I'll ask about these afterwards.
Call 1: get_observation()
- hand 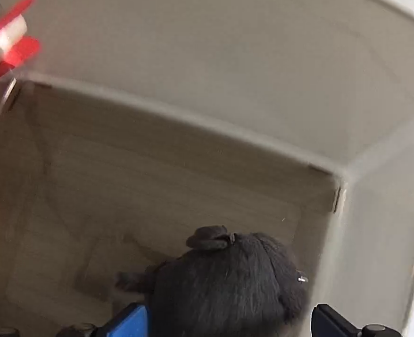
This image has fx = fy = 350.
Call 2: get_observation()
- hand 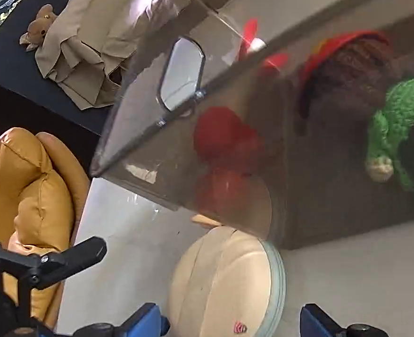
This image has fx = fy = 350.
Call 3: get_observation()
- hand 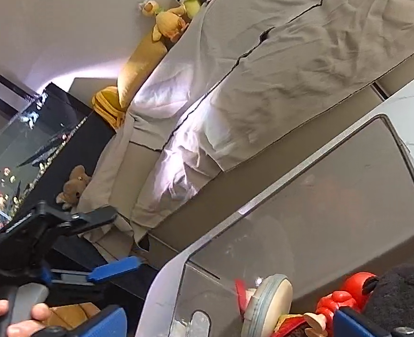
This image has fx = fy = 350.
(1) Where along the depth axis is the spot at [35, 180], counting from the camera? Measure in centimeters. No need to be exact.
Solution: ~157 centimeters
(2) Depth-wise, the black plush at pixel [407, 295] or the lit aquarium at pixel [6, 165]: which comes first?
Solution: The black plush
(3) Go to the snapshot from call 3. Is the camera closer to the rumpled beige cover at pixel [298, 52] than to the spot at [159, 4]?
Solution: Yes
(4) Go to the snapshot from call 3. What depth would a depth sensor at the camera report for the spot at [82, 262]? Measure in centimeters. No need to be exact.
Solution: ~145 centimeters
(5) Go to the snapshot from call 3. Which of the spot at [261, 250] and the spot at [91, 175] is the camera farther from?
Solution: The spot at [91, 175]
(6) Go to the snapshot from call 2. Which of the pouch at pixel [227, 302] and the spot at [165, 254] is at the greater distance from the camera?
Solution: The spot at [165, 254]
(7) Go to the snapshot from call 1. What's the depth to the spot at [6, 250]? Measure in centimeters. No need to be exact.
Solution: ~21 centimeters
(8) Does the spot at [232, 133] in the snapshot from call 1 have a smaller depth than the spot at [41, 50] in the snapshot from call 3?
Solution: Yes
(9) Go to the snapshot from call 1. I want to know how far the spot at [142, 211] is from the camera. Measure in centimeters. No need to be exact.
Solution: ~23 centimeters
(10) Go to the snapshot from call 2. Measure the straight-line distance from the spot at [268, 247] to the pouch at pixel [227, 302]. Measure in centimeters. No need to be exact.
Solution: ~5 centimeters
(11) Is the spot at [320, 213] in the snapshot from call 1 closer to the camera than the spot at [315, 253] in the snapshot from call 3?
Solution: Yes
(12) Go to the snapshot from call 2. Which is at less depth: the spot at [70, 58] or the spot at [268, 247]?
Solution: The spot at [268, 247]
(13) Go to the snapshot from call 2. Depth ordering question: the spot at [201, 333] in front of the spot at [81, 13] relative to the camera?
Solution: Yes
